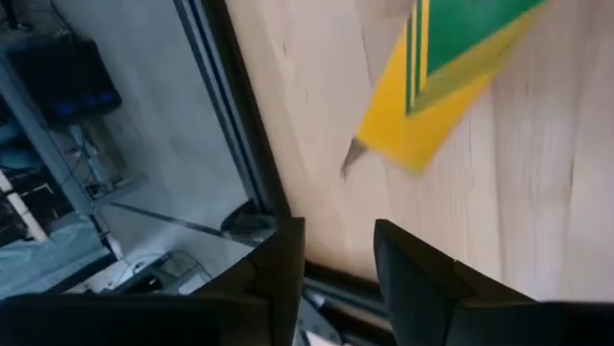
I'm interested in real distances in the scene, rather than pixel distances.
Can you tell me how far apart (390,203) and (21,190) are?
2.415 meters

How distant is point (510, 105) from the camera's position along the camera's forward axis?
0.506 ft

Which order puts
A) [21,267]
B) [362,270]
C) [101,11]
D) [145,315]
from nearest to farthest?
[145,315] < [362,270] < [101,11] < [21,267]

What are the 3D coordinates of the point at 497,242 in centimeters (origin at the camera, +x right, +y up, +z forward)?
(11.5, -4.2, 19.0)

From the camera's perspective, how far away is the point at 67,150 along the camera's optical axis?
216.6 cm

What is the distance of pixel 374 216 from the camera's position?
9.52 inches

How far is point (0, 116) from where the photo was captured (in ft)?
6.318

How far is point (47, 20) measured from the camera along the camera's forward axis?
2.424 meters

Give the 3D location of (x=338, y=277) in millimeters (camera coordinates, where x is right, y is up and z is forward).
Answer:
(30, -99, 303)

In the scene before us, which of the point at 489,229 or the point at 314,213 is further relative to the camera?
the point at 314,213

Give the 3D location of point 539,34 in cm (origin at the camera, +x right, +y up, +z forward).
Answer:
(10.0, 6.0, 13.6)

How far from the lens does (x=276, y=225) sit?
286 millimetres

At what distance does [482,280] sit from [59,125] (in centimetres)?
258.8

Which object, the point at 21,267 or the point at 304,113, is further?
the point at 21,267

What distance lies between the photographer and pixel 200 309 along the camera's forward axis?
1.37 inches

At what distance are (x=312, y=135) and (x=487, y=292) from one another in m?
0.193

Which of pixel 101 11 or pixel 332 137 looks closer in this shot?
pixel 332 137

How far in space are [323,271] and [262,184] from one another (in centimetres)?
10.8

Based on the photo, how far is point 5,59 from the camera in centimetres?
188.6

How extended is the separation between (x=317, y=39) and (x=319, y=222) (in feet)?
0.506

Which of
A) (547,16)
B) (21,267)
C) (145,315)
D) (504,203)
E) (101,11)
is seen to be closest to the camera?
(145,315)

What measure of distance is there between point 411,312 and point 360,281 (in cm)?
22.3

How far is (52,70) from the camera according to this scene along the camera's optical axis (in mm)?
2043
